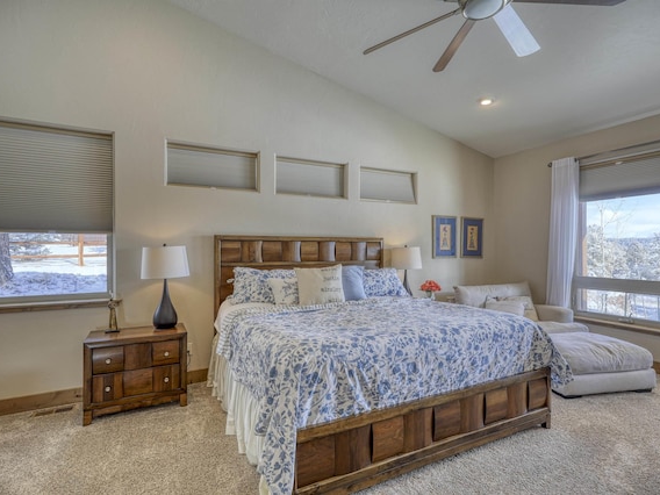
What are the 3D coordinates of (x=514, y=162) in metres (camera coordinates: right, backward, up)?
(2.76, -5.17, 1.28)

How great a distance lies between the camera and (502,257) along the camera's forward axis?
5385 millimetres

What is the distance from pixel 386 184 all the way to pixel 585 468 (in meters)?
3.47

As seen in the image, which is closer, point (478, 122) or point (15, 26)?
point (15, 26)

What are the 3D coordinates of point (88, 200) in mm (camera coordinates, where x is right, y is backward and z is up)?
(-2189, -3236, 428)

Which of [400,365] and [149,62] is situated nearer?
[400,365]

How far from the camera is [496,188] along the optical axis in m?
5.46

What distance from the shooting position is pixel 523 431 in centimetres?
251

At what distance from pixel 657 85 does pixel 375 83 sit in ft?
8.92

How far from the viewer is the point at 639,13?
2.54 meters

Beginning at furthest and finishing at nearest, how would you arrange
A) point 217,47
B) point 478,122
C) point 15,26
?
1. point 478,122
2. point 217,47
3. point 15,26

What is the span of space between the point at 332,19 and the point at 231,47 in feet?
3.80

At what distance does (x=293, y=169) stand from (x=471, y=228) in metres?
2.91

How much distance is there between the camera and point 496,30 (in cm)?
294

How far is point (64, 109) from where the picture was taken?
304cm

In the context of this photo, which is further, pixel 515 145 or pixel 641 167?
pixel 515 145

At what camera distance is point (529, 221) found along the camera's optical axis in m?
4.95

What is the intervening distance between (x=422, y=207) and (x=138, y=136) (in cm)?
347

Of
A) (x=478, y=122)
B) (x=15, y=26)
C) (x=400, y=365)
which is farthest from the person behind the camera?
(x=478, y=122)

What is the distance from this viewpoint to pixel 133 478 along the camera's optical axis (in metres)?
2.03

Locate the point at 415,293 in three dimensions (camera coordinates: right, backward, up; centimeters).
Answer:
(117, -476, -63)

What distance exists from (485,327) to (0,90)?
4.13 metres

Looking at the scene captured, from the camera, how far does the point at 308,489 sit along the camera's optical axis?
1752 millimetres
